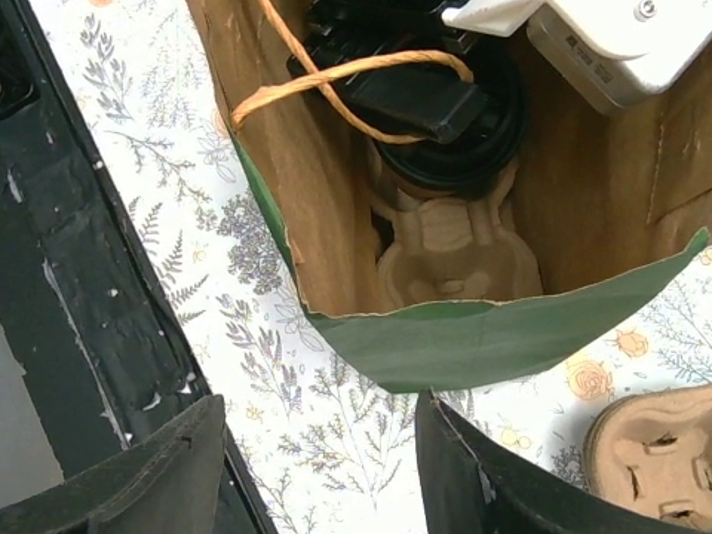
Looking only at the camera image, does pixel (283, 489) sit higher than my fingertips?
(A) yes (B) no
(B)
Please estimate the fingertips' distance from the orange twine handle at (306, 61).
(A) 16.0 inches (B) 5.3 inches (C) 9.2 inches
(B)
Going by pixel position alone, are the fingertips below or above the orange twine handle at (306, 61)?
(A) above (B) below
(B)
